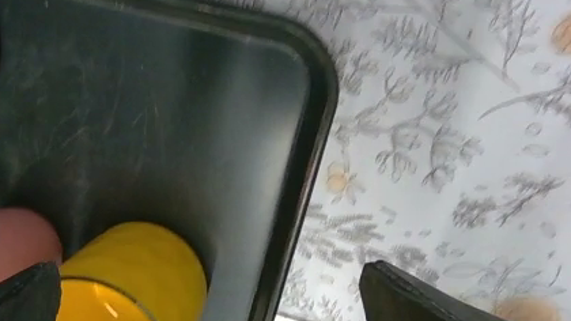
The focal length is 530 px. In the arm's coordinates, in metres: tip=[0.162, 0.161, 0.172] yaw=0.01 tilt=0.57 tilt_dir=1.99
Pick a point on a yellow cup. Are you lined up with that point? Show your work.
Yellow cup: pixel (124, 320)
Spot straight below the gripper: (286, 140)
Error right in the image ≈ -0.087 m
Error up in the image ≈ -0.104 m
Image right, in the arm's axes = (cos(yaw), sin(yaw)) = (cos(0.01), sin(0.01)) = (1.000, 0.010)
Image up, in the arm's axes = (-sin(yaw), cos(yaw)) = (-0.010, 1.000)
Move = error right · image right + error up · image up = -0.087 · (1.000, 0.010) + (-0.104) · (-0.010, 1.000) = (-0.086, -0.105) m
Target = tip + move = (0.162, 0.161) + (-0.086, -0.105) = (0.076, 0.056) m
Length of the move = √((-0.086)² + (-0.105)²) = 0.136 m
Lined up (within 0.02 m)? 0.136 ≥ 0.02, so no
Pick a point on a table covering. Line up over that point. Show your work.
Table covering: pixel (453, 78)
Spot straight below the gripper: (286, 140)
Error right in the image ≈ 0.083 m
Error up in the image ≈ 0.036 m
Image right, in the arm's axes = (cos(yaw), sin(yaw)) = (cos(0.01), sin(0.01)) = (1.000, 0.010)
Image up, in the arm's axes = (-sin(yaw), cos(yaw)) = (-0.010, 1.000)
Move = error right · image right + error up · image up = 0.083 · (1.000, 0.010) + 0.036 · (-0.010, 1.000) = (0.083, 0.037) m
Target = tip + move = (0.162, 0.161) + (0.083, 0.037) = (0.245, 0.198) m
Length of the move = √(0.083² + 0.037²) = 0.091 m
Lined up before the move (within 0.02 m)? 0.091 ≥ 0.02, so no
